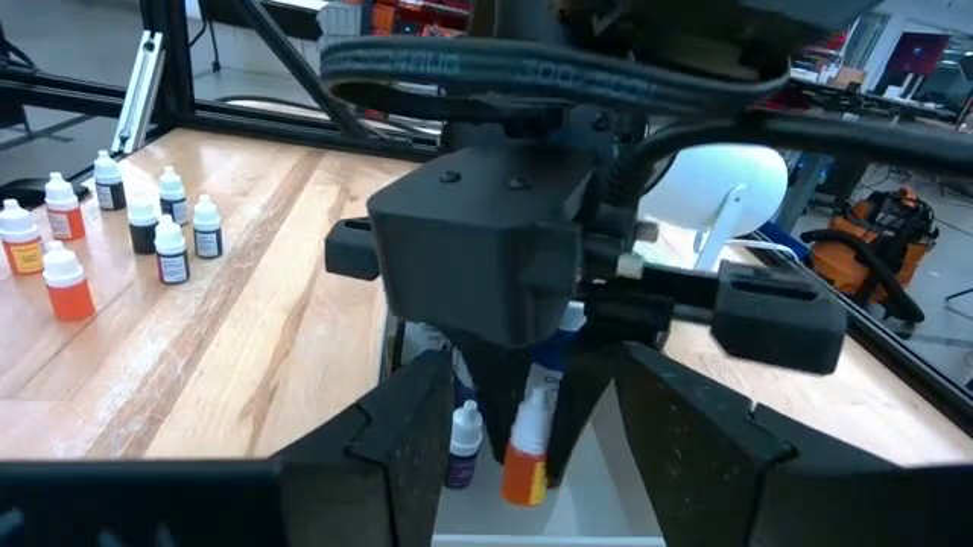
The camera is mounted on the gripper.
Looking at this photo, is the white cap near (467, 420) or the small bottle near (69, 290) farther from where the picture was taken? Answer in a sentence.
Given the white cap near (467, 420) and the small bottle near (69, 290), the farther one from the lens is the small bottle.
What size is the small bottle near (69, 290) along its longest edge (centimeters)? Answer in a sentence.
The physical length of the small bottle near (69, 290) comes to roughly 4.9 cm.
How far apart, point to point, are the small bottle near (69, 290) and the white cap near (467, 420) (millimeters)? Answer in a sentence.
A string stretched from the small bottle near (69, 290) to the white cap near (467, 420) would measure 253 mm.
